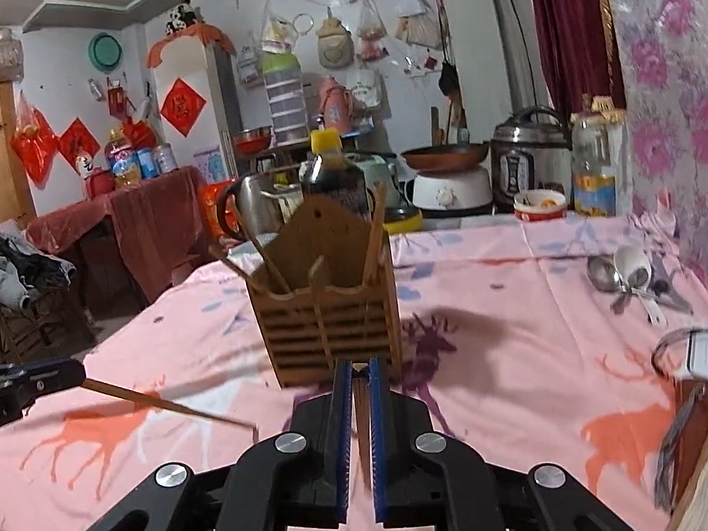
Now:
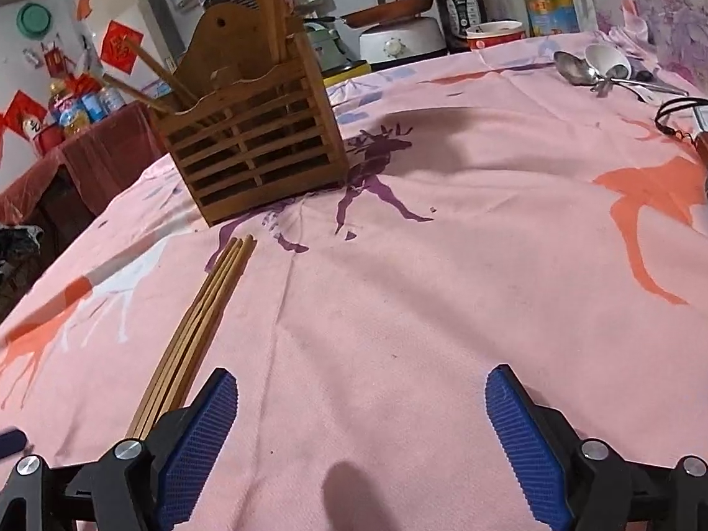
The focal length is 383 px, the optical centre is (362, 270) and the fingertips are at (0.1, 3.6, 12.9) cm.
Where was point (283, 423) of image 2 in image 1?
out of view
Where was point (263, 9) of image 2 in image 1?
[363, 239]
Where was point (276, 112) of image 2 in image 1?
[356, 319]
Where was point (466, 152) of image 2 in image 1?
[498, 373]
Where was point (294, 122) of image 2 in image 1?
[369, 331]
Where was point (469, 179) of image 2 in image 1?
[497, 409]
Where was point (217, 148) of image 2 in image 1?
[302, 333]
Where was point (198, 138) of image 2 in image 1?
[288, 321]
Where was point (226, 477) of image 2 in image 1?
out of view
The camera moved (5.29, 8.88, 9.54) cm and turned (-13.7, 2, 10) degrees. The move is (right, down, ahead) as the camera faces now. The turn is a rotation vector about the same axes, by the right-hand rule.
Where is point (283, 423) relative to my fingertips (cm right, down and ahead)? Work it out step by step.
In image 1: out of view, so can't triangulate
Depth by eye ~ 14.9 cm
Right of the camera ~ -3.3 cm
Down from the camera ~ 6.4 cm
From the fingertips = (right, down, depth) - fingertips = (-3.3, 6.4, 14.9) - (0.1, 3.6, 12.9) = (-3.4, 2.8, 2.0) cm
If I closed now, would that point be between the fingertips? no
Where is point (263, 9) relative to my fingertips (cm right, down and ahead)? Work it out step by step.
In image 1: (363, 239)
Lens distortion: too large to triangulate
Depth by eye ~ 22.6 cm
Right of the camera ~ -7.2 cm
Down from the camera ~ -19.2 cm
From the fingertips = (right, down, depth) - fingertips = (-7.2, -19.2, 22.6) - (0.1, 3.6, 12.9) = (-7.3, -22.8, 9.7) cm
If I closed now, would that point be between the fingertips? no
